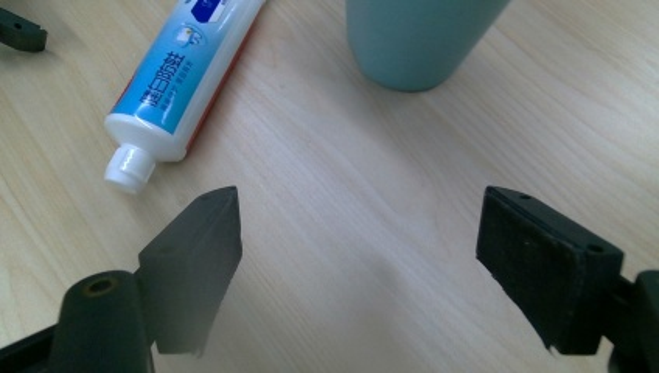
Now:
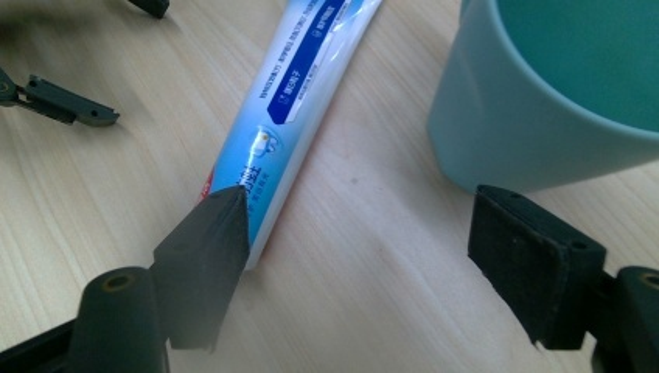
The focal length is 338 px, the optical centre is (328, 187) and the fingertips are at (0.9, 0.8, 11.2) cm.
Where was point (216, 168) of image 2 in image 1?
[142, 64]
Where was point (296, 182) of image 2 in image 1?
[224, 84]
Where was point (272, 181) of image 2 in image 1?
[196, 69]
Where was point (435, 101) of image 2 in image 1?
[348, 14]
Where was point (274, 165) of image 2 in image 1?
[198, 56]
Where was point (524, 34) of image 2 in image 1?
out of view
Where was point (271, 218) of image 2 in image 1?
[197, 107]
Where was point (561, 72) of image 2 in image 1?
out of view
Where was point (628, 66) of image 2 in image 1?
out of view
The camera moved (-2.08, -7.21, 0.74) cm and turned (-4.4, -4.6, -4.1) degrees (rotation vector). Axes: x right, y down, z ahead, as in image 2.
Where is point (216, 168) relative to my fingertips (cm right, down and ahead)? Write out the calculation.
Same point in image 1: (142, 64)
Lens distortion: small
With the camera's turn undone = (142, 64) rotated by (4.4, 4.6, 4.1) degrees = (181, 27)
Shift in y = 27 - 168 = -141 px
Pixels from centre = 27 - 187 = -160 px
Depth = (focal length * move down - pixels from centre * move ahead) / shift = (338 * (-7.21) - (-160) * 0.74) / (-141) = (-2436.98 - (-118.4)) / (-141) = -2318.58 / (-141) = 16.4 cm
Right of the camera = (x - centre x) * depth / focal length = (216 - 328) * 16.4 / 338 = -5.4 cm
Down from the camera = (y - centre y) * depth / focal length = (168 - 187) * 16.4 / 338 = -0.9 cm
From the fingertips = (right, down, depth) - fingertips = (-5.4, -0.9, 16.4) - (0.9, 0.8, 11.2) = (-6.3, -1.7, 5.2) cm
Would the fingertips close on that exact spot? no
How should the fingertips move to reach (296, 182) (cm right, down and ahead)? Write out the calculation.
Same point in image 1: (224, 84)
Lens distortion: small
With the camera's turn undone = (224, 84) rotated by (4.4, 4.6, 4.1) degrees = (259, 51)
Shift in y = 51 - 182 = -131 px
Pixels from centre = 51 - 187 = -136 px
Depth = (focal length * move down - pixels from centre * move ahead) / shift = (338 * (-7.21) - (-136) * 0.74) / (-131) = (-2436.98 - (-100.64)) / (-131) = -2336.34 / (-131) = 17.8 cm
Right of the camera = (x - centre x) * depth / focal length = (296 - 328) * 17.8 / 338 = -1.7 cm
Down from the camera = (y - centre y) * depth / focal length = (182 - 187) * 17.8 / 338 = -0.3 cm
From the fingertips = (right, down, depth) - fingertips = (-1.7, -0.3, 17.8) - (0.9, 0.8, 11.2) = (-2.6, -1.1, 6.6) cm
Would the fingertips close on that exact spot? no
